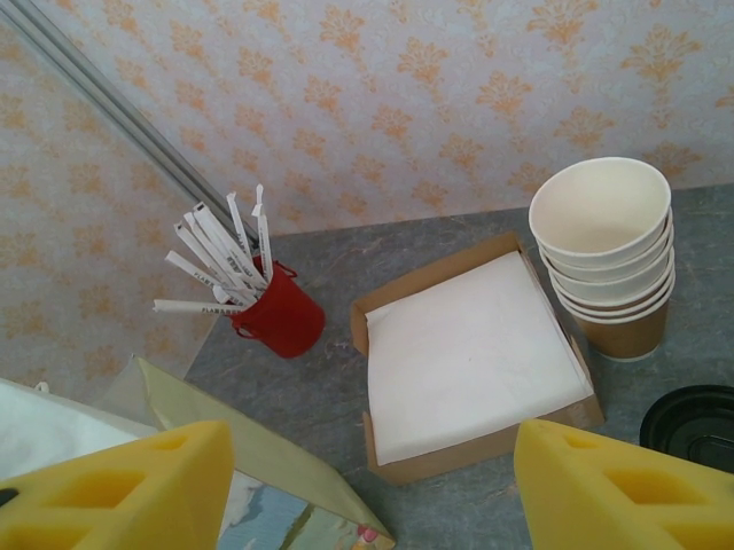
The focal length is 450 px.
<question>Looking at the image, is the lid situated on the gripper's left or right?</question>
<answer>right</answer>
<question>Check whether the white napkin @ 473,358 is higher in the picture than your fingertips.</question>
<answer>yes</answer>
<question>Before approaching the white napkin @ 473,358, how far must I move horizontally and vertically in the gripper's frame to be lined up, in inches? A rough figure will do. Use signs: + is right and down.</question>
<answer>(+4, +8)</answer>
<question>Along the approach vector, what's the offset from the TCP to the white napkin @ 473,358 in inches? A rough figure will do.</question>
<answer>12</answer>
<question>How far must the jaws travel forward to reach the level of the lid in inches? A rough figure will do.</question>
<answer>7</answer>
